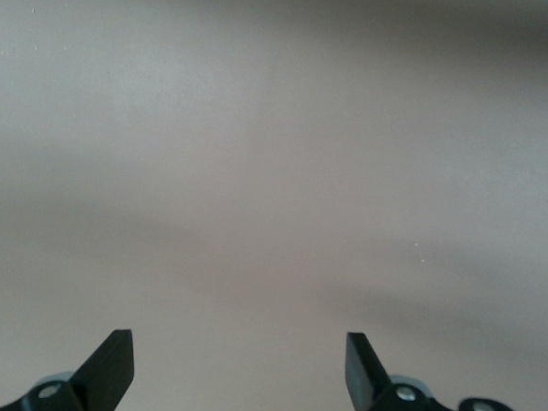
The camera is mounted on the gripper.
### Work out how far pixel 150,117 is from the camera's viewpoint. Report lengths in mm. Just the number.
497

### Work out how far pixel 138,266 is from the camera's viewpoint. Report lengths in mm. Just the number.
527

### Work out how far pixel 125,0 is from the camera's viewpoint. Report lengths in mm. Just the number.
480

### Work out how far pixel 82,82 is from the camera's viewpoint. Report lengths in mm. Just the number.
501

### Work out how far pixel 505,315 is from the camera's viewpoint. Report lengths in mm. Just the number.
473

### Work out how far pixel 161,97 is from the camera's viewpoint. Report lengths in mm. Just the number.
491

